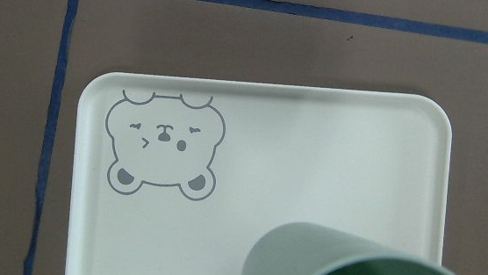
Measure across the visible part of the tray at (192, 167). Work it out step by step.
Physical size: about 31.5 cm
Edges: (72, 191), (443, 218)
Size in the image = sqrt((443 - 72)^2 + (218 - 191)^2) = 372 px
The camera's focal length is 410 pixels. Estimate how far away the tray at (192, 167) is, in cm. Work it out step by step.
Depth = focal length * physical size / size in the image = 410 * 31.5 / 372 = 34.7 cm
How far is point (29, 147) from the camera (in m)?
0.358
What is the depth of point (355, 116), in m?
0.344
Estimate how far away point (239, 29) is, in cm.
35.0
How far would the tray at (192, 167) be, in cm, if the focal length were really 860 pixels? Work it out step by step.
Depth = focal length * physical size / size in the image = 860 * 31.5 / 372 = 72.8 cm
